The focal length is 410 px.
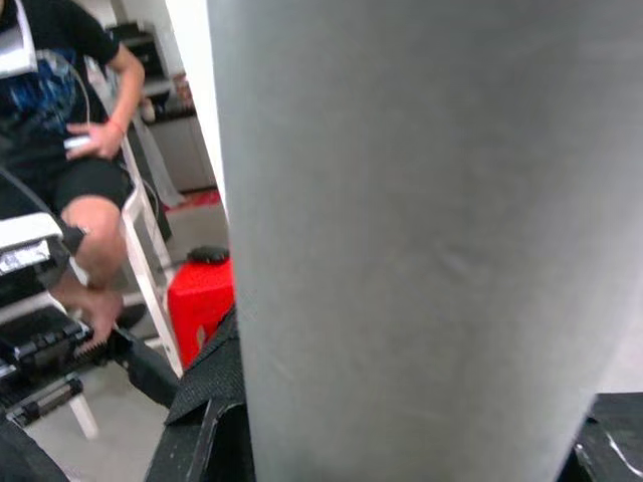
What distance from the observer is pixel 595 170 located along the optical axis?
41 mm

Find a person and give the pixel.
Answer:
(70, 141)

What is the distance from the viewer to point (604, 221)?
0.142ft

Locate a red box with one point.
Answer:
[202,295]

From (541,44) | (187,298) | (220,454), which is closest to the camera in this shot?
(541,44)

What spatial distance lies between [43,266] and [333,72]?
0.741 ft

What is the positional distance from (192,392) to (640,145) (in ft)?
0.23

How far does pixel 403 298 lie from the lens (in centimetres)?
4.7

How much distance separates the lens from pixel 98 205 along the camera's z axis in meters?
0.80

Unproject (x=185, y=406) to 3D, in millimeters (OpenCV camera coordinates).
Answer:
(-22, 27, 65)

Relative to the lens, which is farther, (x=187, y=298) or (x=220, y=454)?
(x=187, y=298)

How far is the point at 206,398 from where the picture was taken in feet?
0.21

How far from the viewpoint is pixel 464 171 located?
0.04 metres

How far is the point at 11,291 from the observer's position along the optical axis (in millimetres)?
199

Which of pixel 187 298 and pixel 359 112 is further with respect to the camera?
pixel 187 298

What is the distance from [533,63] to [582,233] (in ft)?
0.06

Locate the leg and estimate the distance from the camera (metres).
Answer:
(402, 231), 0.044 metres

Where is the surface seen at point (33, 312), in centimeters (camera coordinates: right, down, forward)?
(-14.6, 4.0, 20.4)

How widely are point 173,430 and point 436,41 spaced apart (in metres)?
0.06

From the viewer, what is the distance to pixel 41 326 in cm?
20.2
